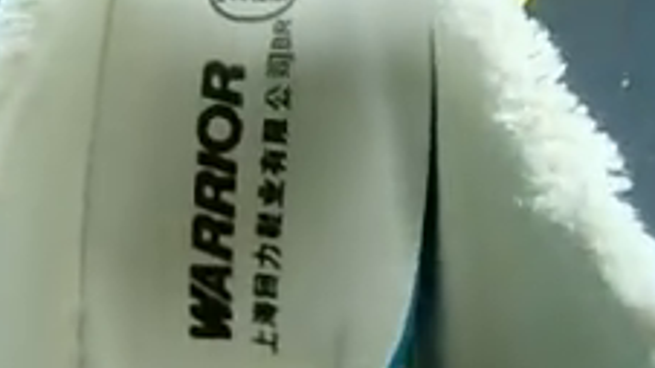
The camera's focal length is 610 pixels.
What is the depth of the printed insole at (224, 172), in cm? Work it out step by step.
Physical span ≈ 5.5 cm
Endpoints: (92, 160), (424, 192)
Span in the image = √((424 − 92)² + (192 − 160)²) = 334 px
Depth = focal length × physical span / span in the image = 610 × 5.5 / 334 = 10.0 cm
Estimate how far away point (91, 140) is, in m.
0.095
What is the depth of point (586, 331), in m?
0.065
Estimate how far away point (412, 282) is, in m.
0.099
